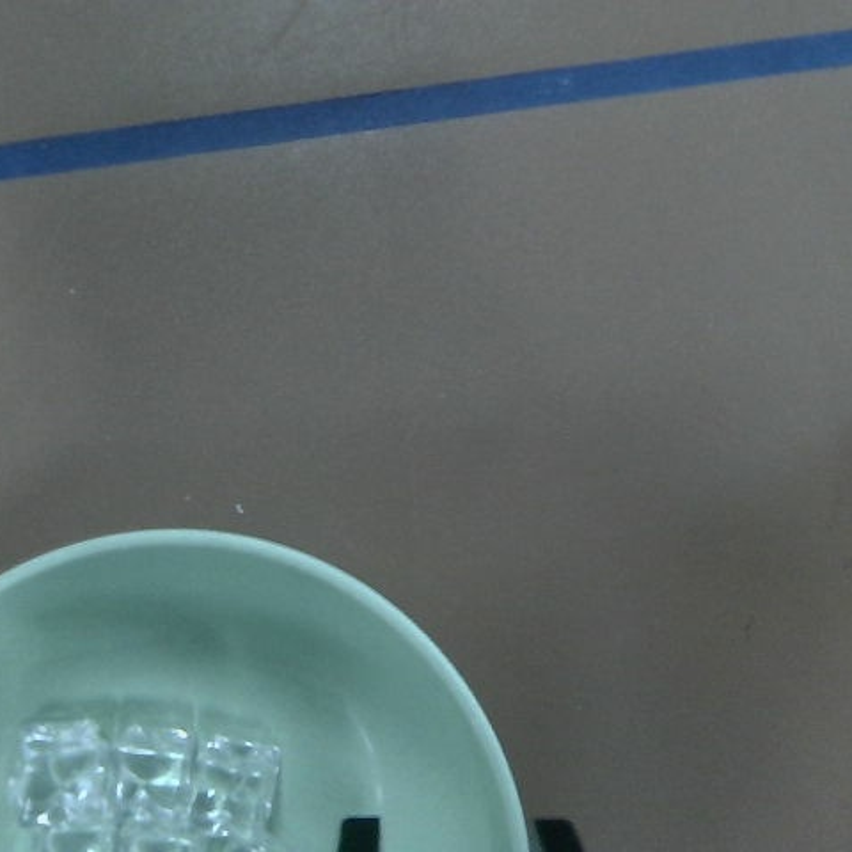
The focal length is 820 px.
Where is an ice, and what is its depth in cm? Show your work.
Pixel: (59, 785)
Edge pixels: (16, 773), (109, 773)
Apparent size = 109 - 16 = 93 px
Physical size ≈ 2.2 cm
Distance = focal length · physical size / apparent size = 820 · 2.2 / 93 = 19.4 cm
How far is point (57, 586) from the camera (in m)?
0.182
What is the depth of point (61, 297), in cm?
21.8
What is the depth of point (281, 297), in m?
0.219
